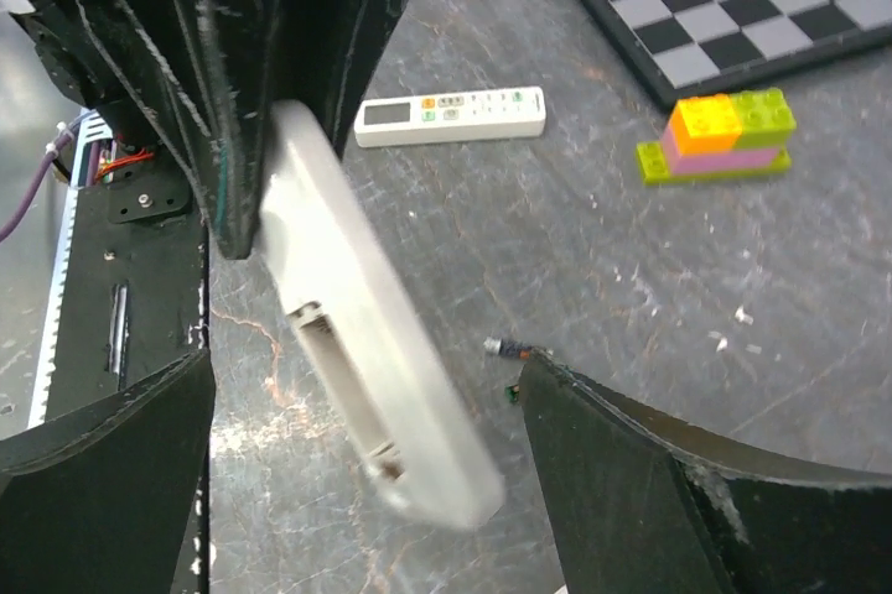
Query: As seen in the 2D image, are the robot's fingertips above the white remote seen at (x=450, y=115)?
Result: no
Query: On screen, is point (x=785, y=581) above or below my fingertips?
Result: below
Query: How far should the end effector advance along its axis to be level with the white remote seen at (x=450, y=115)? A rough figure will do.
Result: ~0.29 m
